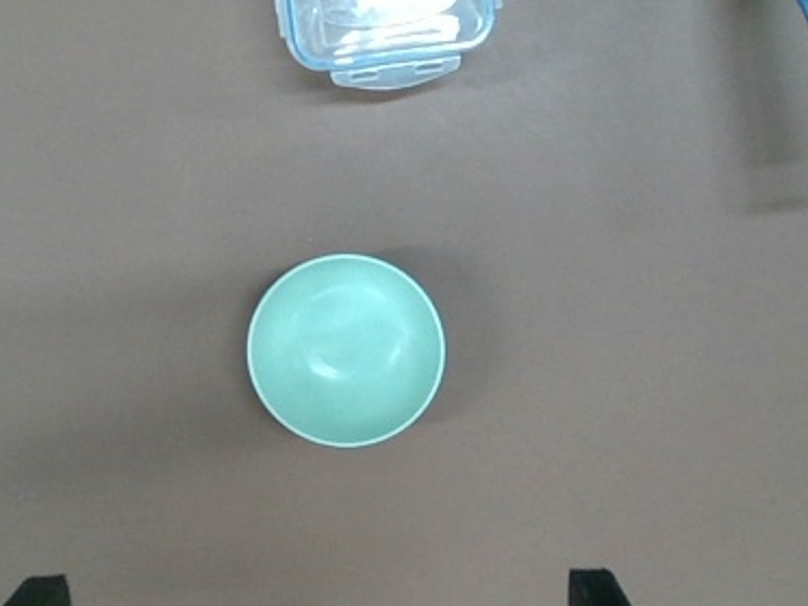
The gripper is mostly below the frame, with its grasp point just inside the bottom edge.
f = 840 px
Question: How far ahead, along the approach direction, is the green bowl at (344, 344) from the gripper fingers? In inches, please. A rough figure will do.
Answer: Approx. 18 inches.

